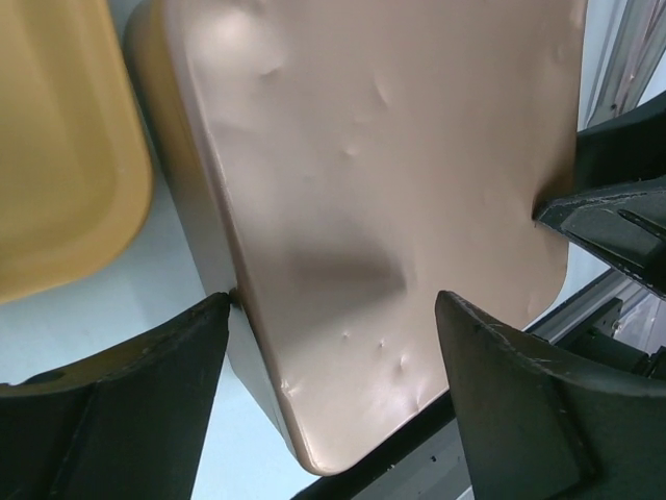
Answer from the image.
[request] Guess how far the surface at column 207, row 243 is from the lens. Reply in plain English.
[reply] It's roughly 13.5 centimeters from the lens.
[request] From where this photo was taken, how far away is the surface at column 78, row 356? Reply in plain English.
[reply] About 15.9 centimeters.
[request] camera to the surface at column 432, row 256 distance pls
Reply in plain English.
[reply] Maybe 16.3 centimeters.
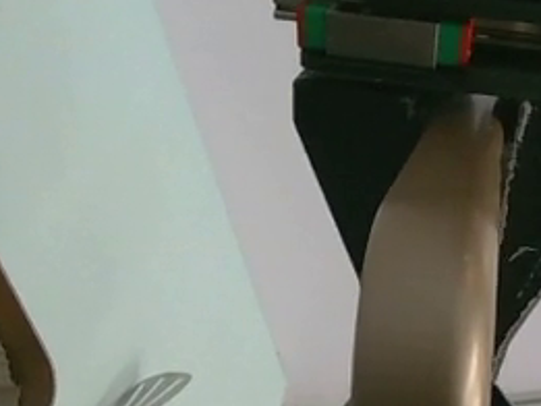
[request] Guess how far the surface at column 450, row 59 is from the lens. Reply in plain English.
[reply] It's roughly 13.5 centimeters from the lens.
[request] From where this photo was taken, how far away is the surface at column 473, row 85? Reply in plain English.
[reply] About 13.7 centimeters.
[request] camera to the surface at column 295, row 56 distance pls
Reply in plain English.
[reply] Maybe 72.3 centimeters.
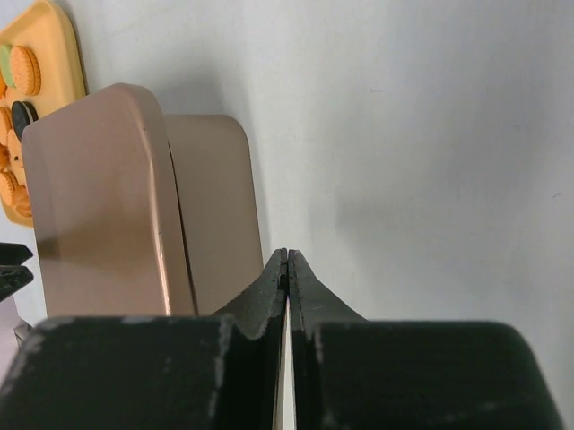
[request] Guess how far the surface at column 251, row 168 is from the lens. Reply in plain English.
[reply] It's roughly 20.0 centimeters from the lens.
[request] From where this photo was taken, how far away is the surface at column 395, row 141? Reply in plain English.
[reply] About 14.5 centimeters.
[request] camera to the surface at column 222, row 165 distance pls
Reply in plain English.
[reply] Maybe 18.4 centimeters.
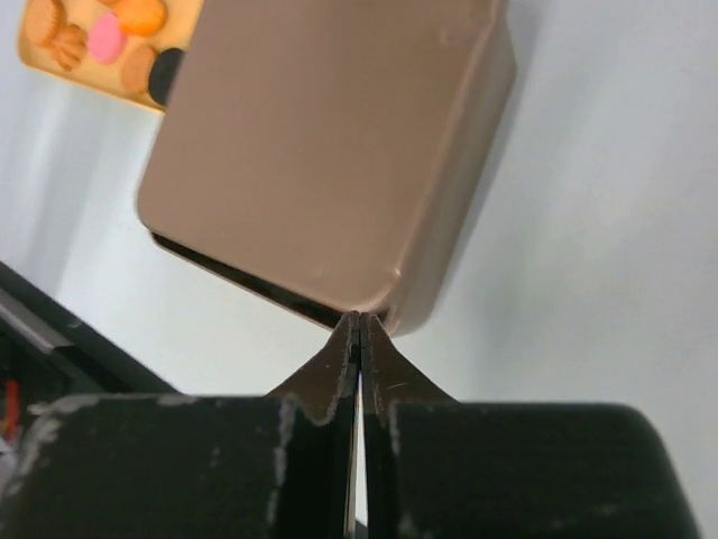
[request] Guess how far the surface at column 259, row 222 is from the lens. Reply in plain English.
[reply] It's roughly 22.7 centimeters from the lens.
[request] From where this photo was taken, how far away is the surface at column 586, row 94? Reply in plain English.
[reply] About 22.6 centimeters.
[request] camera to the surface at column 445, row 240 distance pls
Reply in plain English.
[reply] Maybe 23.2 centimeters.
